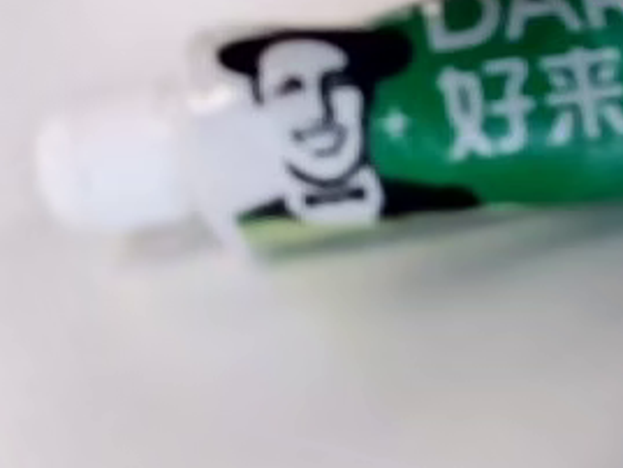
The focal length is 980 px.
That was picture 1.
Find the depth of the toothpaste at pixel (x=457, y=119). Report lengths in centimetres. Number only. 13.0
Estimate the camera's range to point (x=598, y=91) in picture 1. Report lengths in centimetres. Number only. 12.6
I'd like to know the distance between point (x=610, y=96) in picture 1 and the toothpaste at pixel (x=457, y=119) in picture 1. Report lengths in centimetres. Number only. 2.1
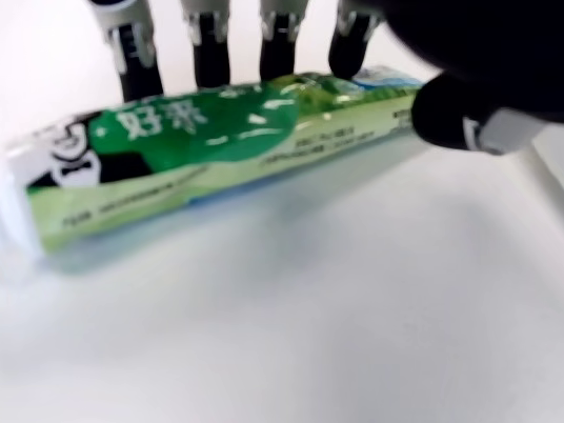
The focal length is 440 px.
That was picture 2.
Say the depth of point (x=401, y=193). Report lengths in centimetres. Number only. 15.0
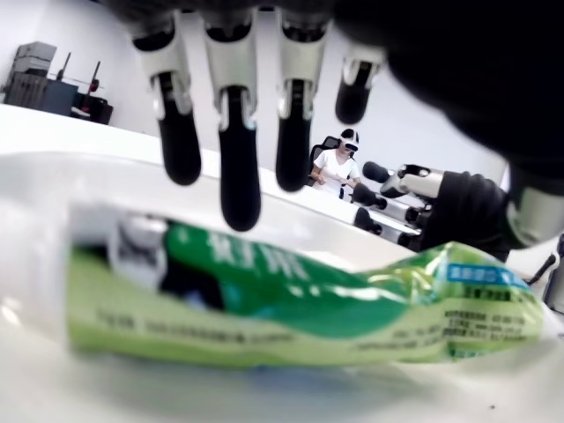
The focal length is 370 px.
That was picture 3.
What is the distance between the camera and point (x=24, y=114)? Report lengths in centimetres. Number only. 45.1
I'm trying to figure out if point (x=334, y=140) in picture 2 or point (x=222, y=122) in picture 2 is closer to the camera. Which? point (x=222, y=122) in picture 2
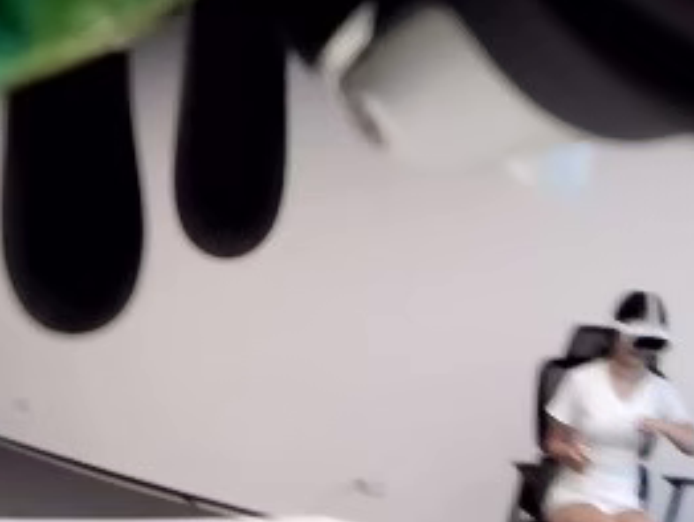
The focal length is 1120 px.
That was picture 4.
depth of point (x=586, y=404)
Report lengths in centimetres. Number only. 325.8
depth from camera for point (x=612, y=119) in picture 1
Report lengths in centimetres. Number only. 12.7
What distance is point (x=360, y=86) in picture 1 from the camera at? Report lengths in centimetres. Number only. 13.2
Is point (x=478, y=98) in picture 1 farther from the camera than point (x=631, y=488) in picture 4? No
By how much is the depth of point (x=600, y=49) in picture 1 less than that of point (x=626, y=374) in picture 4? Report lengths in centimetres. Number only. 314.8
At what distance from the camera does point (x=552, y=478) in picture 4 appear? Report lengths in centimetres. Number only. 328.3
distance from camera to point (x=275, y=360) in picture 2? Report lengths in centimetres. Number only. 11.1
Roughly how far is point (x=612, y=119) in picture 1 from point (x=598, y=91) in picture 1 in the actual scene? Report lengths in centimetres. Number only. 0.4
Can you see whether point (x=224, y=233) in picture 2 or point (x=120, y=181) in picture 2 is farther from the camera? point (x=224, y=233) in picture 2
